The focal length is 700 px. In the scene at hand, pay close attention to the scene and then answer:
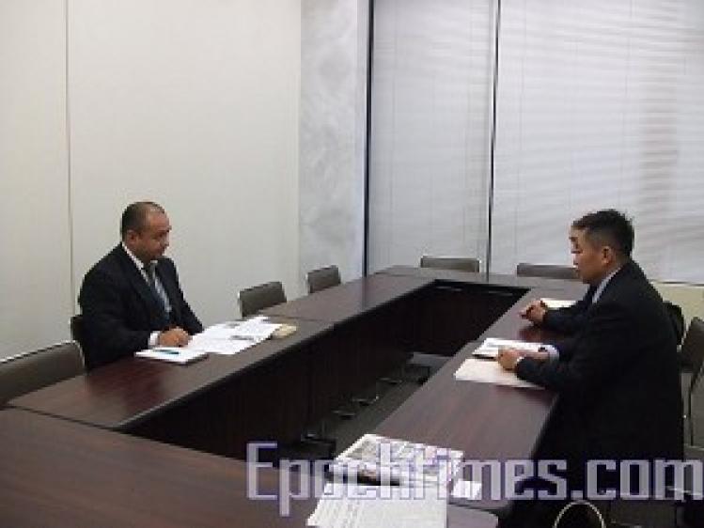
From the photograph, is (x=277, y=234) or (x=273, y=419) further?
(x=277, y=234)

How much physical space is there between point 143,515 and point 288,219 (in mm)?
4639

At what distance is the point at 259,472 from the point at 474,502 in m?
0.51

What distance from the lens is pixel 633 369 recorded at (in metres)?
2.29

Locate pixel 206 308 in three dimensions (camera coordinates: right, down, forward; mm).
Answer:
(-1093, 335, 5259)

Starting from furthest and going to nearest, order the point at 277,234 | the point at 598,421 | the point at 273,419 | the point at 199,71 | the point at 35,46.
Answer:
1. the point at 277,234
2. the point at 199,71
3. the point at 35,46
4. the point at 273,419
5. the point at 598,421

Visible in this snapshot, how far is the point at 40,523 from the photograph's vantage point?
140 cm

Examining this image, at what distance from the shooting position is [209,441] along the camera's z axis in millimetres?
2602

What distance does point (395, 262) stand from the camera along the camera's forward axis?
6.36m

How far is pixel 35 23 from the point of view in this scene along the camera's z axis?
3989mm

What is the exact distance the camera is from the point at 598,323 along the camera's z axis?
2.29 m

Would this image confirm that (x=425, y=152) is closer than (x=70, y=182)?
No

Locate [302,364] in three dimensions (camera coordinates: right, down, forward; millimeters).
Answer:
(-232, 470, 3256)

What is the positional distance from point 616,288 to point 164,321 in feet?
6.34

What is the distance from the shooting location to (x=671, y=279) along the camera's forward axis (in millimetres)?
5455

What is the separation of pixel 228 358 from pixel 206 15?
3223 mm

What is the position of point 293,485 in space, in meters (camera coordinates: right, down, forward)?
(-0.13, 0.51, 1.62)

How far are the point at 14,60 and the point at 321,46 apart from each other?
8.54ft

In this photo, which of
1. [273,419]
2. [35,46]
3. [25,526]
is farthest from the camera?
[35,46]

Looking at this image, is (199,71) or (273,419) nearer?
(273,419)

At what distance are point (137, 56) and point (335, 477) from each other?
365 cm

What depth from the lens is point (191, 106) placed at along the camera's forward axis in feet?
16.3

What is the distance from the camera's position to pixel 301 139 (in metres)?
6.00
